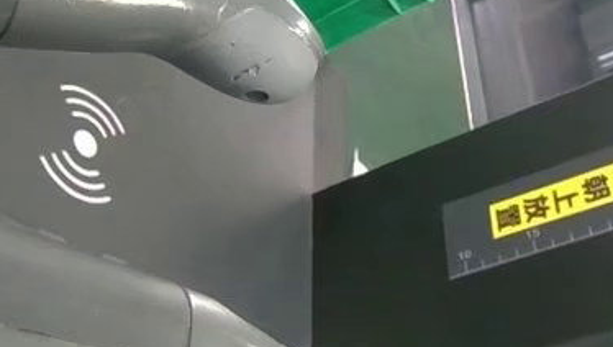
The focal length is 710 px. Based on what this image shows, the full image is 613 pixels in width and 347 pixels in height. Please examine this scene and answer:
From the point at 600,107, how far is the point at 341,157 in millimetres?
182

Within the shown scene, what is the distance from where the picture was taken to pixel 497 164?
34.5 centimetres

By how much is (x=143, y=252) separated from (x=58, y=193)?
0.041 m

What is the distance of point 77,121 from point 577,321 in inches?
8.44

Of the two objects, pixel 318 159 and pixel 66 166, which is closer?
pixel 66 166

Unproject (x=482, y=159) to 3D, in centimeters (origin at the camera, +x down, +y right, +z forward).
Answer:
(-0.7, 9.0, 35.2)

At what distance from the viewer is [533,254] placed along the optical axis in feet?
1.008

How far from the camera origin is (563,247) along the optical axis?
0.984 ft

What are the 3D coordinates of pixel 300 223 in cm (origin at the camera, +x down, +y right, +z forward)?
(2.8, -0.2, 39.0)

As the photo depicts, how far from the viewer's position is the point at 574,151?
0.321 m

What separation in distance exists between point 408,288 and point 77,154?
160 mm

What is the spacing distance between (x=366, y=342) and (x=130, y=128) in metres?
0.146

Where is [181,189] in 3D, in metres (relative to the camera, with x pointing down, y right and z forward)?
(0.007, -0.054, 0.319)

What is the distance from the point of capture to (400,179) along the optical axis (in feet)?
1.243

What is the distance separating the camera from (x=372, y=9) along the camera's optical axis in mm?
494

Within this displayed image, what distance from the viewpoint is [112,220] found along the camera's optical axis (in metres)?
0.279

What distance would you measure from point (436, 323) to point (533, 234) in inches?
2.38

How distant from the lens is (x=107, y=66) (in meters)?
0.311

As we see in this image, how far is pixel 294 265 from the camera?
1.208 ft
